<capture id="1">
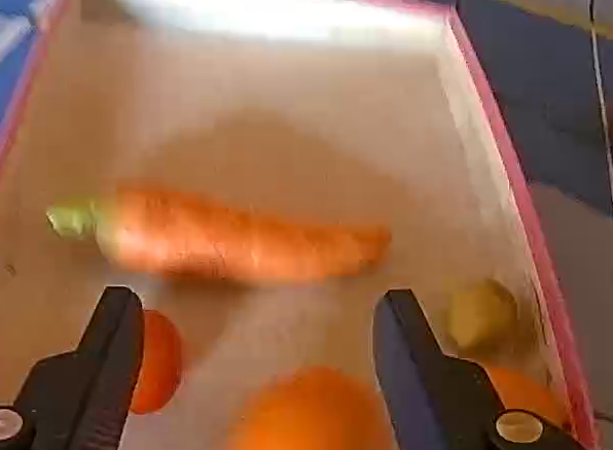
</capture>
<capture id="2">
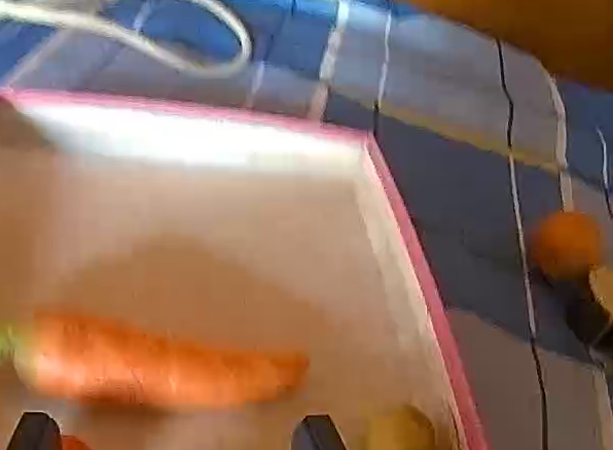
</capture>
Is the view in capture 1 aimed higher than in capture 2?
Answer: no
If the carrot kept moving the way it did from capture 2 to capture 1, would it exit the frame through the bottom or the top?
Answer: the top
